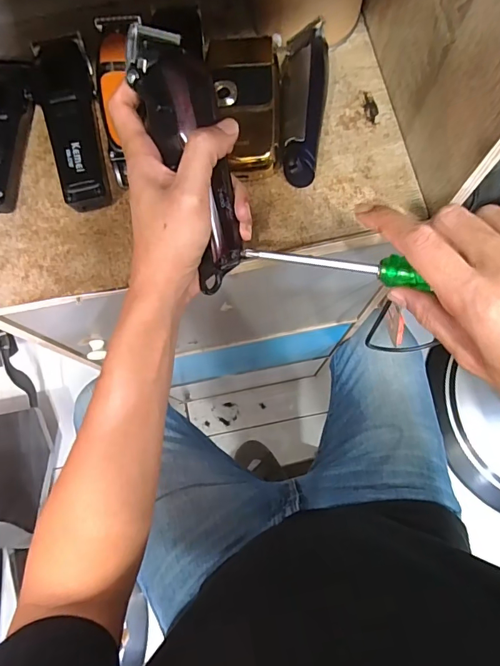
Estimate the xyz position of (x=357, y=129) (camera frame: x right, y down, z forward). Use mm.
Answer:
(95, -181, 387)

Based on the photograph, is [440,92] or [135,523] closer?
[440,92]

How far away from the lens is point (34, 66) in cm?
36.4

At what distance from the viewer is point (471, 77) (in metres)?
0.273

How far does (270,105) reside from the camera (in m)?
0.355

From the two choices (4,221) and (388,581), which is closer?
(388,581)

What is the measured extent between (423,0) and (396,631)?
42.2 cm

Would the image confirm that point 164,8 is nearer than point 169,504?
Yes

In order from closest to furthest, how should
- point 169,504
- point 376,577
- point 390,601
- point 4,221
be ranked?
point 390,601 < point 376,577 < point 4,221 < point 169,504

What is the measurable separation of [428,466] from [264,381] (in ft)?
2.081

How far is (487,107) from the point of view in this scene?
26.4 cm

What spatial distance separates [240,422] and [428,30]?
1012mm

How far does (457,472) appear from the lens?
1.154 meters

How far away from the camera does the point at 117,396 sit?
1.024 feet

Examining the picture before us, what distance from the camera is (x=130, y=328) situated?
0.305 metres

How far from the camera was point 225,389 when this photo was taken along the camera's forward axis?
47.69 inches

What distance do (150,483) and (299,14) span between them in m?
0.412

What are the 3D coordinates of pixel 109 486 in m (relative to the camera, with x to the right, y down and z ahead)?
(-0.104, 0.113, 0.321)

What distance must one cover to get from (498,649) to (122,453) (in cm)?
26.1

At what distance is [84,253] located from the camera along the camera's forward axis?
0.367 m

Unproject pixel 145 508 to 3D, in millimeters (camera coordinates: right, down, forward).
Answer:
(-84, 143, 353)

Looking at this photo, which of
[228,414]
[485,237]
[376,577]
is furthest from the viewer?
[228,414]

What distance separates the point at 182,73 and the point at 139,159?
0.199 ft
